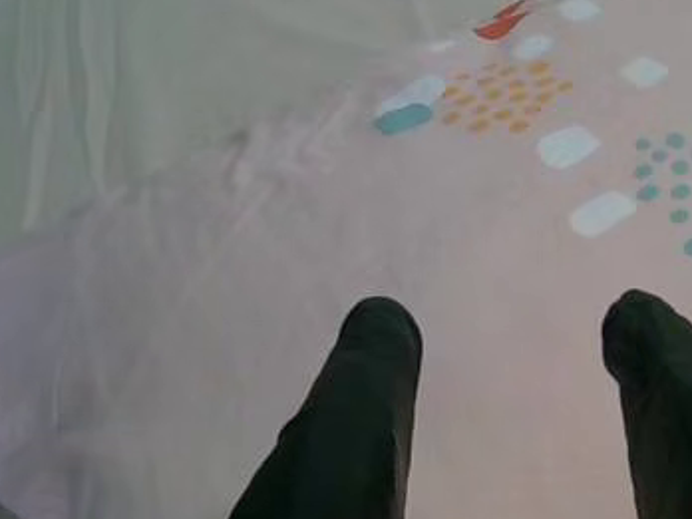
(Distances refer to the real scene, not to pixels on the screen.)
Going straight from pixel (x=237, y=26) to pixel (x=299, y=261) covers 16 in.
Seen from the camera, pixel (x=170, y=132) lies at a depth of 24 in.
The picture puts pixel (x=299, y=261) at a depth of 12 in.
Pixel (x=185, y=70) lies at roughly 25 in from the camera.
